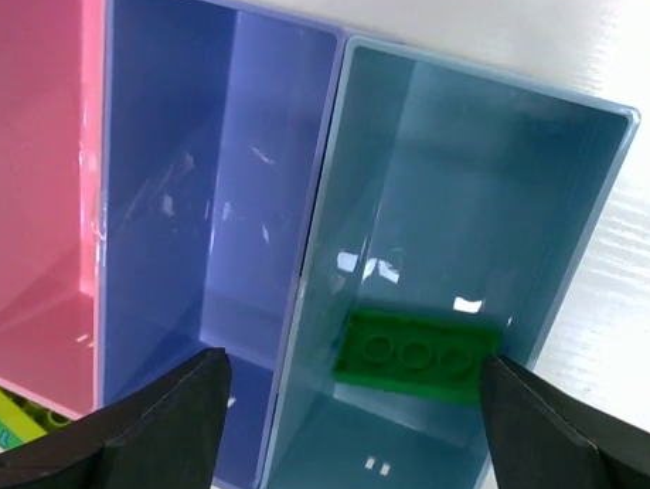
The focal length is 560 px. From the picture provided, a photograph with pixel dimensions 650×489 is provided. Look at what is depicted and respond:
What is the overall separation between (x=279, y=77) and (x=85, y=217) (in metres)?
0.131

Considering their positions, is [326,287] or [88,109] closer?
[326,287]

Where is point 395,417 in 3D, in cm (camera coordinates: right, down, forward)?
(3.3, 8.0, 25.2)

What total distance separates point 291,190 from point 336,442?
0.109 m

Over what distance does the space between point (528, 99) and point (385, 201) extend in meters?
0.066

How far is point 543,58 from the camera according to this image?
0.194 m

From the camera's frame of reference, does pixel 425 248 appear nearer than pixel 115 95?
No

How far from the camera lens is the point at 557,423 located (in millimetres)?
90

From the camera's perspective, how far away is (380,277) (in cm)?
23.7

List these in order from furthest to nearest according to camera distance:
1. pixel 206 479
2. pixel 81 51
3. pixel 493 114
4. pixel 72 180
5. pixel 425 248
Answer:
pixel 72 180
pixel 81 51
pixel 425 248
pixel 493 114
pixel 206 479

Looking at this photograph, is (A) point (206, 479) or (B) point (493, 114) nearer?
(A) point (206, 479)

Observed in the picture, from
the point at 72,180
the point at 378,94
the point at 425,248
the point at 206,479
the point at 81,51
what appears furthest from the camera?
the point at 72,180

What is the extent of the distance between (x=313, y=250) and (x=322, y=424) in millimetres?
107

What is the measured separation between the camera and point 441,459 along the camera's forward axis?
0.763 feet

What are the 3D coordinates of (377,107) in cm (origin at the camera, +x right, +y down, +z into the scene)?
(1.7, -4.3, 18.0)

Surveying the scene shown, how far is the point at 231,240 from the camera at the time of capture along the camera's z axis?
0.260 meters

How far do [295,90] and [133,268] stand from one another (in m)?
0.094

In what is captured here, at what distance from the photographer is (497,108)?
0.200 metres

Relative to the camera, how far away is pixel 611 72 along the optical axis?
187mm

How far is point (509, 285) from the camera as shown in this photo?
215 millimetres

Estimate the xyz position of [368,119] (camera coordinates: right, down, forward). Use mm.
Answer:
(14, -39, 176)

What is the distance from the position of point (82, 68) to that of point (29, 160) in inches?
1.89

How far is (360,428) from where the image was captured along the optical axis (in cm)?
24.4
